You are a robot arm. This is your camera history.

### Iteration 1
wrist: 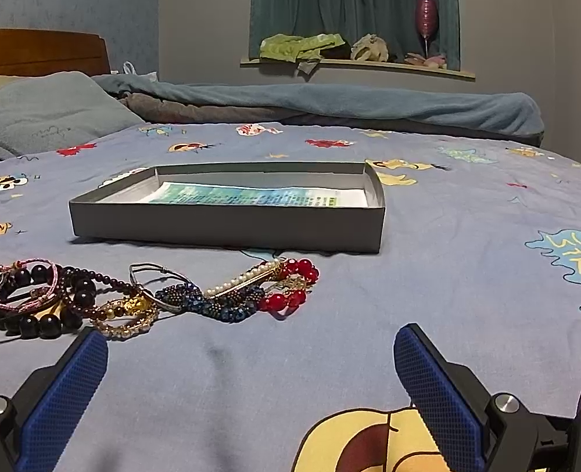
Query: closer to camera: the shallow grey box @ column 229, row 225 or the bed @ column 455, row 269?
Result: the bed
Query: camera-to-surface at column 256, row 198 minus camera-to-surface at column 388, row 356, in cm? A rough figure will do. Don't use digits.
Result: twenty-six centimetres
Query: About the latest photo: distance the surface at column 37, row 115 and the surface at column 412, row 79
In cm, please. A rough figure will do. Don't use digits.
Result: two hundred twenty centimetres

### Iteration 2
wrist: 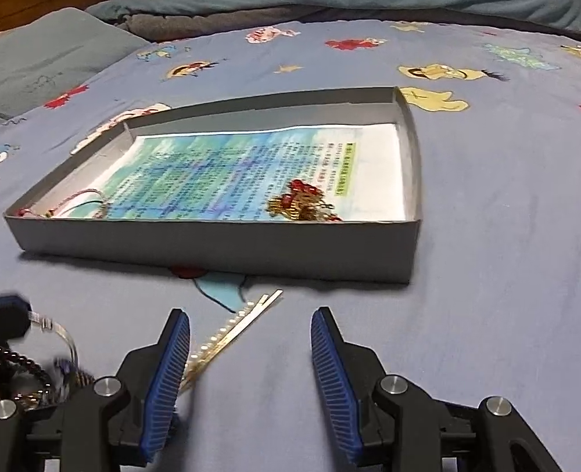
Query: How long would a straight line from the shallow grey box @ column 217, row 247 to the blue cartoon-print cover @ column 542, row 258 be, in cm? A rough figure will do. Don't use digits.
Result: seventeen centimetres

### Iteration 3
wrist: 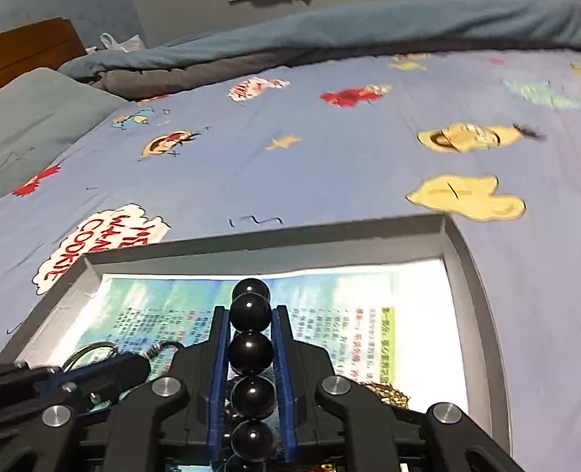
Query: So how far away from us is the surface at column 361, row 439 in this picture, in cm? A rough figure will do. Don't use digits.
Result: six centimetres
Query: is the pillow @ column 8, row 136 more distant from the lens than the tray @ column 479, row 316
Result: yes
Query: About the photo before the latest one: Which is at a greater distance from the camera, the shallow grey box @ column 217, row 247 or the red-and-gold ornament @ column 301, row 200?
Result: the red-and-gold ornament
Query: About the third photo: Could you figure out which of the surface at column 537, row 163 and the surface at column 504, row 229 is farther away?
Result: the surface at column 537, row 163
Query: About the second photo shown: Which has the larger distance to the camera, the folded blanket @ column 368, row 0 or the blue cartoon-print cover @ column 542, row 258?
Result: the folded blanket
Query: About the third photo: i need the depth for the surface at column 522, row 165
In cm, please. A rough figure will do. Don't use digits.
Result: twenty-nine centimetres
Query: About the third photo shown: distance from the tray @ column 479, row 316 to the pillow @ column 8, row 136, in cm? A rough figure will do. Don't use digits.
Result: one hundred three centimetres
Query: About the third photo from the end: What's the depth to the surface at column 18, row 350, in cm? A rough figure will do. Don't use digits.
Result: sixteen centimetres
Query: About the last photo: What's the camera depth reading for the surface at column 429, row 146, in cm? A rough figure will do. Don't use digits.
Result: thirty-seven centimetres
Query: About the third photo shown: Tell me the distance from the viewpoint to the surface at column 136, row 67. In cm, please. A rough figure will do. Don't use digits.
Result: one hundred five centimetres
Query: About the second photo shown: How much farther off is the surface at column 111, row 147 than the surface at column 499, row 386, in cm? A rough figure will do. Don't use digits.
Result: twenty-three centimetres
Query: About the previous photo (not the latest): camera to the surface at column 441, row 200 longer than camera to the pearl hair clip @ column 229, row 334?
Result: yes
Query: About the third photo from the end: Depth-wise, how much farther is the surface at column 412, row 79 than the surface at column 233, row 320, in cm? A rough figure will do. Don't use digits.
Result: one hundred ninety-nine centimetres
